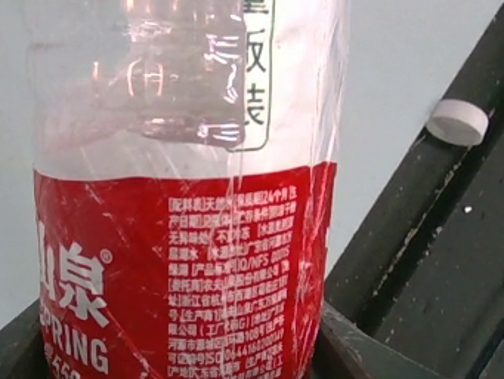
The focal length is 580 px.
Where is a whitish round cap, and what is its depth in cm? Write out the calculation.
Location: (457, 123)
Endpoints: (434, 111), (483, 135)
Apparent size = √((483 − 434)² + (135 − 111)²) = 55 px
Physical size ≈ 2.7 cm
Depth = focal length × physical size ÷ apparent size = 580 × 2.7 ÷ 55 = 28.5 cm
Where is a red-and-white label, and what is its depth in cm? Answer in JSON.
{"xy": [184, 286], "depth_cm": 8.2}
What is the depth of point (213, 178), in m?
0.077
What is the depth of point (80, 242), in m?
0.083
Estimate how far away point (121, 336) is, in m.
0.085
